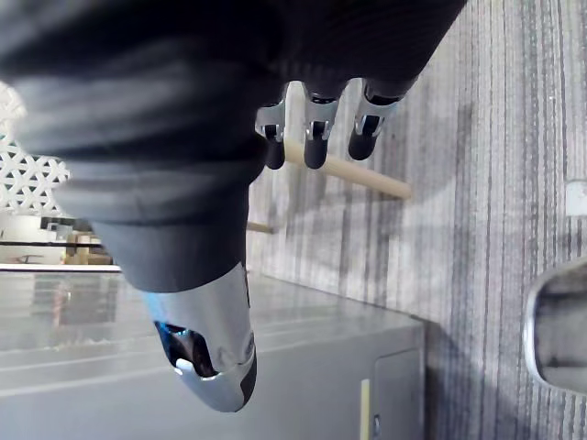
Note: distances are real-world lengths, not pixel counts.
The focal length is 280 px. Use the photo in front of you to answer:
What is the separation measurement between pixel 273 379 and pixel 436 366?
26.6cm

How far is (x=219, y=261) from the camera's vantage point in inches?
2.15

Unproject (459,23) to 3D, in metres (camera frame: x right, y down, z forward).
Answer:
(0.253, -0.304, 0.397)

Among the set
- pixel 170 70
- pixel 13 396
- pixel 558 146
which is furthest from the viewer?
pixel 558 146

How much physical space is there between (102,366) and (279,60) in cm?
23.1

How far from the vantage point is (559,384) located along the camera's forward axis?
10.95 inches

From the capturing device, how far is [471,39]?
0.381 meters

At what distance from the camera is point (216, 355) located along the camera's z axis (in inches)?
2.37

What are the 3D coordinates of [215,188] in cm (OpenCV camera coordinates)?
(-1.2, -0.8, 4.8)

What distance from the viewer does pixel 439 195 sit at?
400 mm

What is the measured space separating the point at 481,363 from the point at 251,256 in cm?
62.6

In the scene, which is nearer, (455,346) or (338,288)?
(455,346)

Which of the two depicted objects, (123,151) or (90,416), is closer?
(123,151)

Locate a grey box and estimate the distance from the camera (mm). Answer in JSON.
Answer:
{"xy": [304, 368], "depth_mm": 262}

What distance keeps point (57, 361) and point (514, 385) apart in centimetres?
44.7

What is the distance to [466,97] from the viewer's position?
38.1 centimetres

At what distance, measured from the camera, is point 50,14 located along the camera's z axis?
3.3cm

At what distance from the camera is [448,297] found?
37.8 centimetres
